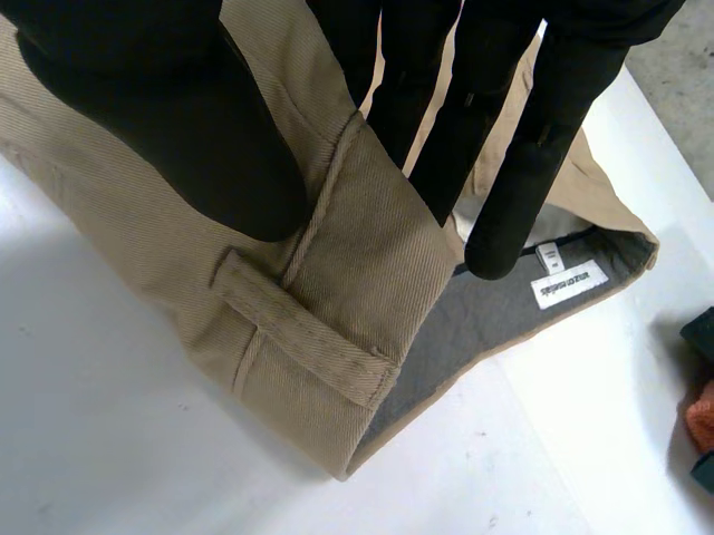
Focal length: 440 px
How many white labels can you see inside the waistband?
Two
Please give distance of the white label seen at column 569, row 284 from pixel column 36, row 373. No need to be exact.
around 28 centimetres
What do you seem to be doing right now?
Handling a piece of clothing
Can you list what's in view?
Black gripper fingers, tan garment, white labels, white table, orange and dark item at the edge
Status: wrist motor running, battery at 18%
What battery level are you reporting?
My battery is at 18%.
Identify the one closer to the camera: the white label seen at column 569, row 284 or pixel column 26, row 266.
pixel column 26, row 266
